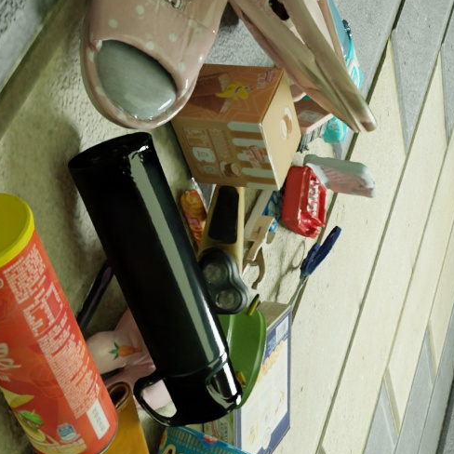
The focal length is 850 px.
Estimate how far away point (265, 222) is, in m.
1.016
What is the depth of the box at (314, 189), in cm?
109.6
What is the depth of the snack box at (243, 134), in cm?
83.1
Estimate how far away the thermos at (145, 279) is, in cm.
68.8
